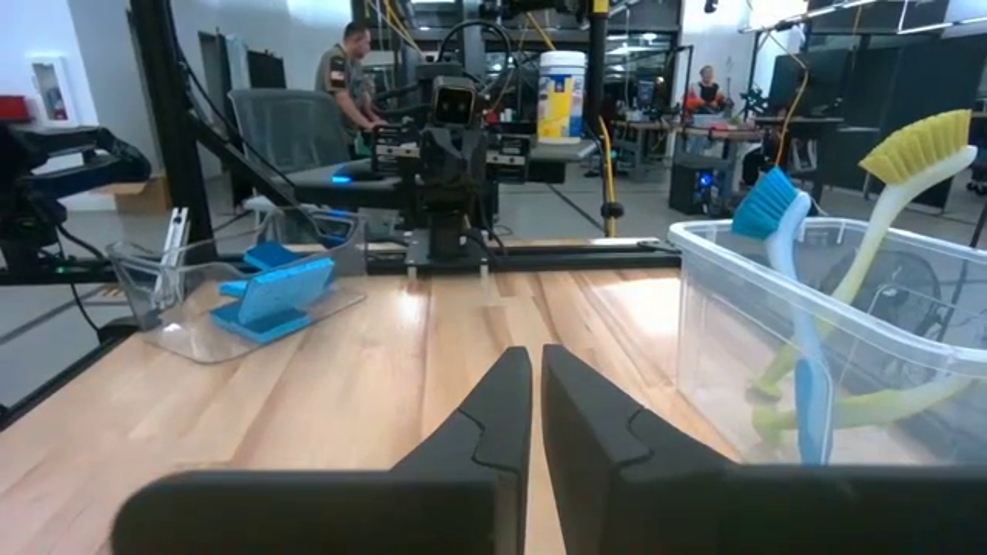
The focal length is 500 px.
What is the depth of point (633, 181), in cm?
645.6
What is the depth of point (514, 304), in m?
0.65
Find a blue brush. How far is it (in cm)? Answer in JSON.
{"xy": [773, 210], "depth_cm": 40.7}
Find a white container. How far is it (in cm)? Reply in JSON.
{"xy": [563, 63], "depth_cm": 115.2}
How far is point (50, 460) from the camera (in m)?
0.36
